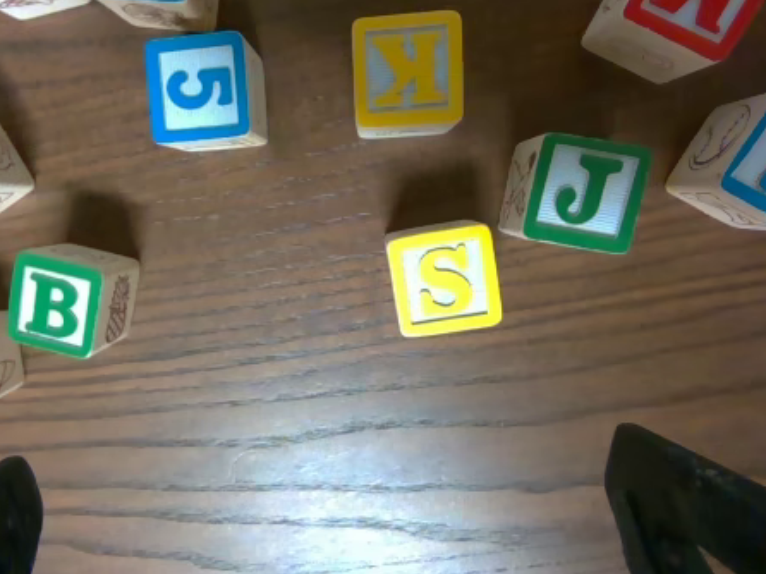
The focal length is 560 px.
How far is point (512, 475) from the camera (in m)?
0.200
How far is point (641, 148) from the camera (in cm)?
15.0
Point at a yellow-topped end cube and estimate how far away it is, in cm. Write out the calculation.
Location: (442, 253)
Endpoints: (436, 226), (453, 332)
Span in the image = √((453 − 436)² + (332 − 226)²) = 107 px
True span ≈ 3.1 cm
Depth = focal length × true span / span in the image = 560 × 3.1 / 107 = 16.2 cm
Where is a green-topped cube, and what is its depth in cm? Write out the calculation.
Location: (576, 184)
Endpoints: (566, 244), (585, 137)
Span in the image = √((585 − 566)² + (244 − 137)²) = 109 px
True span ≈ 2.9 cm
Depth = focal length × true span / span in the image = 560 × 2.9 / 109 = 14.9 cm
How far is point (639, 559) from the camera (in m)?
0.086
